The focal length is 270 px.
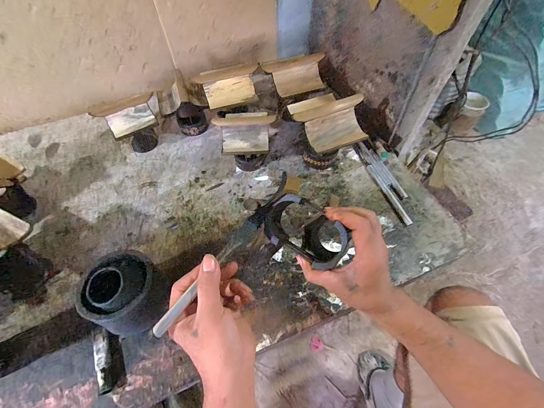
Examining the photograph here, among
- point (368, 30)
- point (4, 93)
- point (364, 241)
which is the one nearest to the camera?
point (364, 241)

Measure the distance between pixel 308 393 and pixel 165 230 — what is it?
68.2cm

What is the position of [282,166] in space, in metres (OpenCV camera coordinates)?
(0.024, -0.087, 0.622)

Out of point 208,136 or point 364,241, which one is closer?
point 364,241

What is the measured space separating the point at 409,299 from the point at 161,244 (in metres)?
0.433

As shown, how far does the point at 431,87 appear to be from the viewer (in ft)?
1.632

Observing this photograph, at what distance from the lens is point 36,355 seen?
41.0 cm

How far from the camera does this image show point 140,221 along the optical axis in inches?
21.78

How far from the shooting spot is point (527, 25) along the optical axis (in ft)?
2.291

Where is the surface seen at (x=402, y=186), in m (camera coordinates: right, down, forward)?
(0.279, -0.038, 0.570)

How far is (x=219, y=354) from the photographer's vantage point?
0.864 ft

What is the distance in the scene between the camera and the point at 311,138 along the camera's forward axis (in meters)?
0.517

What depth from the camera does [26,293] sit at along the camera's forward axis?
0.460 meters

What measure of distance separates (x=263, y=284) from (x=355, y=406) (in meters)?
0.625

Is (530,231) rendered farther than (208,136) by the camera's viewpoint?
Yes

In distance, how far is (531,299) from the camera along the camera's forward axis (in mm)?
809

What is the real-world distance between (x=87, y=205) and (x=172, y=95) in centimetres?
31.2

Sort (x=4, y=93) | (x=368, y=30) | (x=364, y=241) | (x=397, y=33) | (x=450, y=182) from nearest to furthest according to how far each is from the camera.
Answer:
(x=364, y=241), (x=397, y=33), (x=368, y=30), (x=4, y=93), (x=450, y=182)

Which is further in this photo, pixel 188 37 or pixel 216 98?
pixel 188 37

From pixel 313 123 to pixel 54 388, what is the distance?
0.603 metres

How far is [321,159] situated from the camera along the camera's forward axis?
1.999ft

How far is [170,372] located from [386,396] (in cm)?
51.7

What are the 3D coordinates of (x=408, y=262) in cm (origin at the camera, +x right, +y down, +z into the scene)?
(24.8, 10.6, 48.5)
